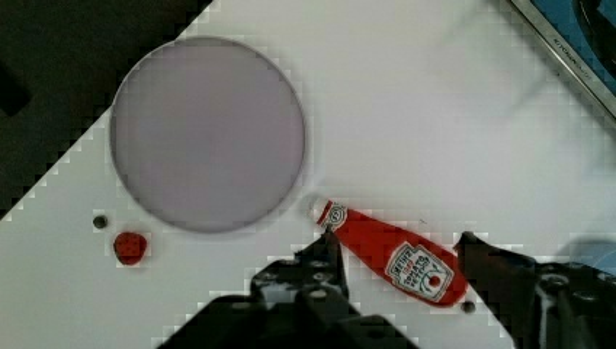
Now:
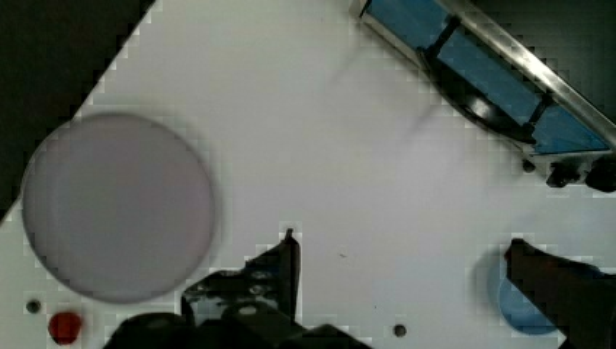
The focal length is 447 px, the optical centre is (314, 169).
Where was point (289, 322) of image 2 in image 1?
on the gripper
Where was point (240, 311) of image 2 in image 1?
on the gripper
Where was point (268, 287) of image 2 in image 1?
on the gripper
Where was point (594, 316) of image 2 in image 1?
on the gripper
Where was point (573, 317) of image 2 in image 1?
on the gripper
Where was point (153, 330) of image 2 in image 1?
on the gripper
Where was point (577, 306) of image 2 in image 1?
on the gripper
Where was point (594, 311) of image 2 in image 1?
on the gripper
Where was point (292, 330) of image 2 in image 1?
on the gripper
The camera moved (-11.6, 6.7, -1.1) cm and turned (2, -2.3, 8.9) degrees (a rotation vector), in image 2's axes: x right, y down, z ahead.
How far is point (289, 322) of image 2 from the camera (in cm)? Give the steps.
Same point in image 1: it moves with the camera, so can't triangulate
Depth by eye ≈ 9.9 cm
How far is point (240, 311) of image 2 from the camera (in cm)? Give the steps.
Same point in image 1: it moves with the camera, so can't triangulate
Depth by eye ≈ 10.2 cm
